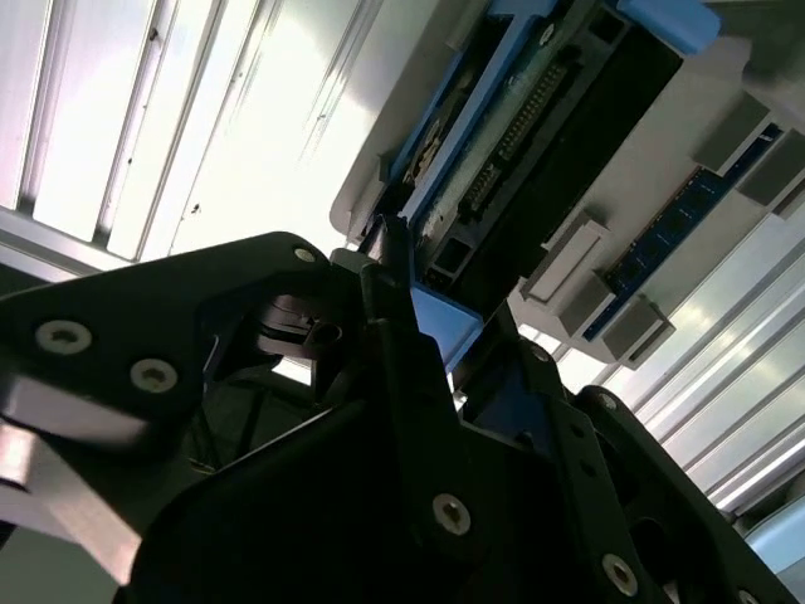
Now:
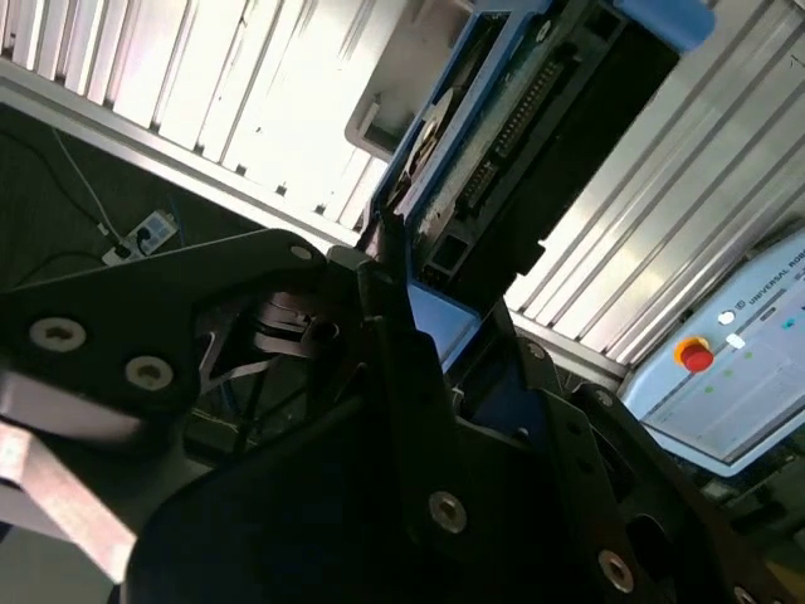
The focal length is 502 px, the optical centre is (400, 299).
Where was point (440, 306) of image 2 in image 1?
moved
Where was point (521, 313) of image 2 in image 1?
hidden
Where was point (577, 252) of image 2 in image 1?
[680, 377]
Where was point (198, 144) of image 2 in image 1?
[99, 231]
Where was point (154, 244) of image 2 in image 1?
hidden
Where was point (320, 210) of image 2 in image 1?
hidden
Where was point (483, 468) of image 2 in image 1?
on the gripper
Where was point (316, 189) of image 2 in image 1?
hidden
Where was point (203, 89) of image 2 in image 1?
[97, 150]
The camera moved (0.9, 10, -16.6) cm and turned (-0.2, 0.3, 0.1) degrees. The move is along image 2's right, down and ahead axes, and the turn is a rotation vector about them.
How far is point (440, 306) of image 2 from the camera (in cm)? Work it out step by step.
In image 1: it moved, so can't triangulate
Estimated depth ≈ 11.7 cm
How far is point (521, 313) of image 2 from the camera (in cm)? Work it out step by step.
In image 1: hidden, so can't triangulate
Estimated depth ≈ 54.4 cm
